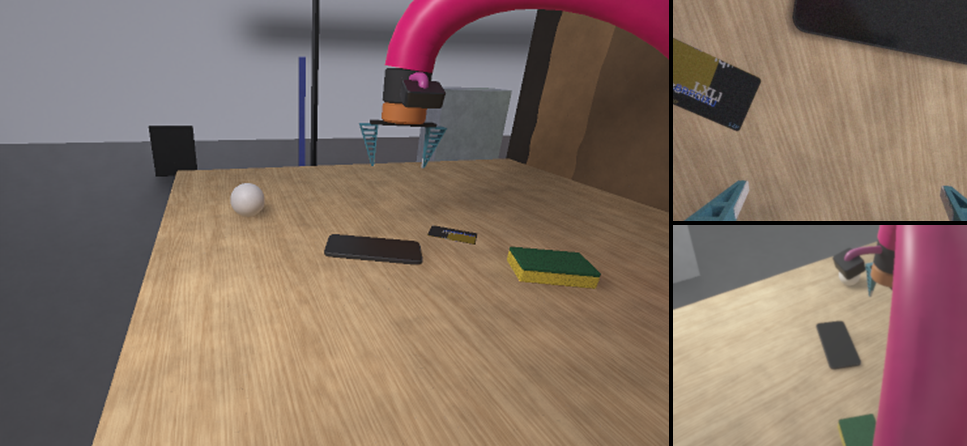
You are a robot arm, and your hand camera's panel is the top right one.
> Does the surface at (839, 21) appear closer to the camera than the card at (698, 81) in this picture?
Yep.
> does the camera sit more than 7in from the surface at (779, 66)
Yep.
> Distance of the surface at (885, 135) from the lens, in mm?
The depth is 271mm.
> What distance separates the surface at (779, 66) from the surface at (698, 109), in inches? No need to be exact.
Roughly 3in.
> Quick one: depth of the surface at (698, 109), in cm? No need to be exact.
About 27cm.
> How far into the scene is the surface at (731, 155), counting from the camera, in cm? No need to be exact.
29cm from the camera.
